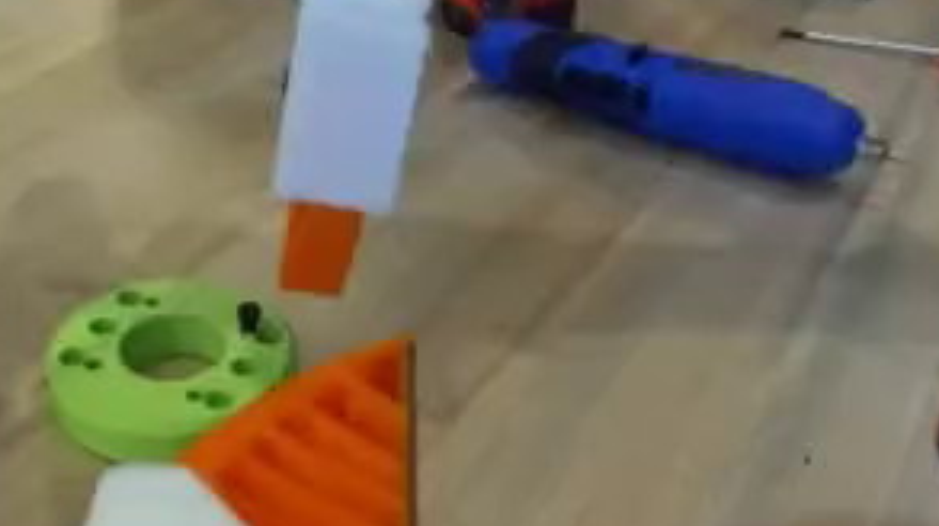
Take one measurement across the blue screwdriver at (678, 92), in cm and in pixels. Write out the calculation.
True span ≈ 4.1 cm
Edges: (666, 141), (687, 60)
Span in pixels = √((687 - 666)² + (141 - 60)²) = 84 px
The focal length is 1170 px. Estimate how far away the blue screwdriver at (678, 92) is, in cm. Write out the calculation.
Distance from the camera = focal length × true span / span in pixels = 1170 × 4.1 / 84 = 57.1 cm
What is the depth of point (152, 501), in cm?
14.6
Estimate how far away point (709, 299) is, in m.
0.498
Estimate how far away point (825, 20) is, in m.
0.753
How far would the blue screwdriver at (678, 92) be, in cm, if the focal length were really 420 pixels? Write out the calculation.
Distance from the camera = focal length × true span / span in pixels = 420 × 4.1 / 84 = 20.5 cm
